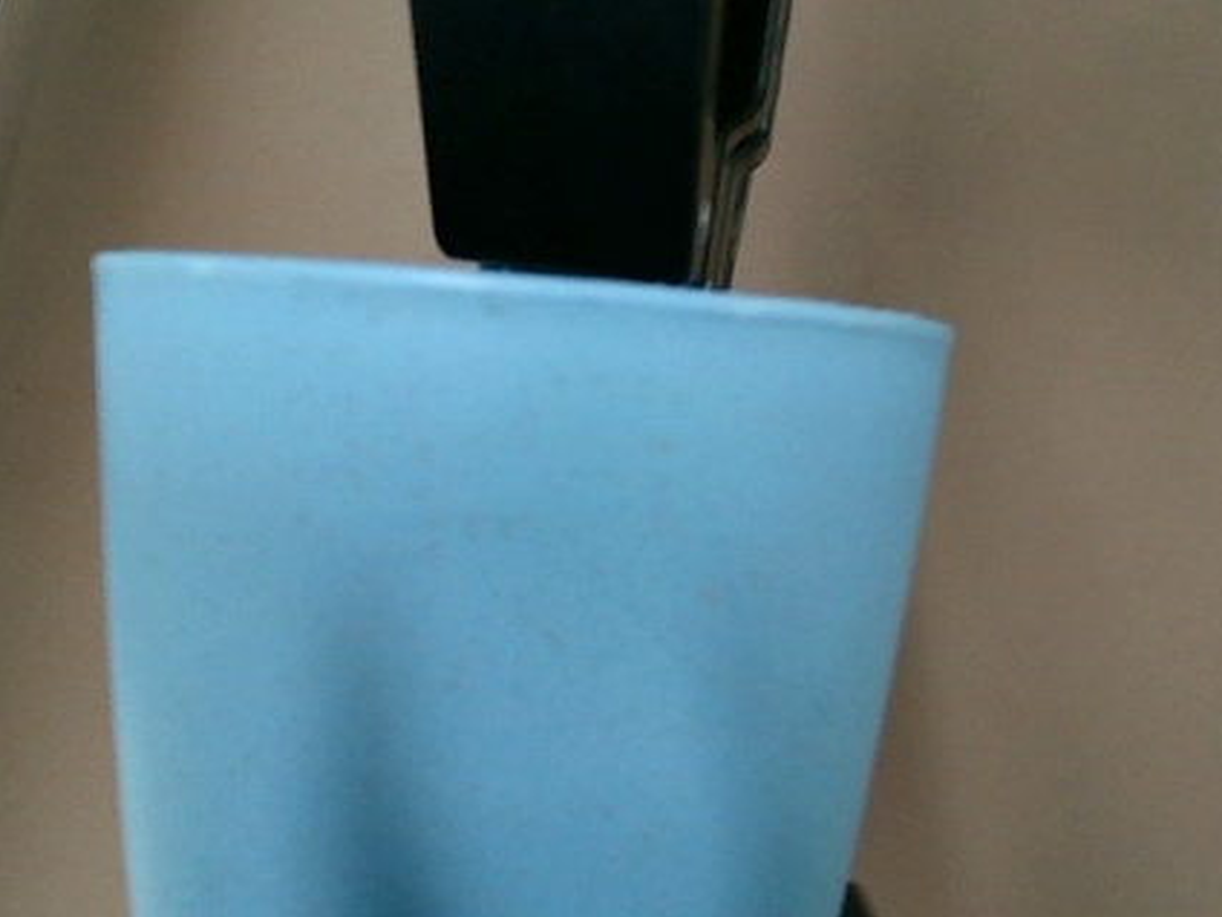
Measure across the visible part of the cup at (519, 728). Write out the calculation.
True size ≈ 7.4 cm
Endpoints: (112, 706), (875, 749)
Size in the image = sqrt((875 - 112)^2 + (749 - 706)^2) = 764 px
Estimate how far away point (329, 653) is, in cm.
9.1
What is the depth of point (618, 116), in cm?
12.0
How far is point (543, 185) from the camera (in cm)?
12.5
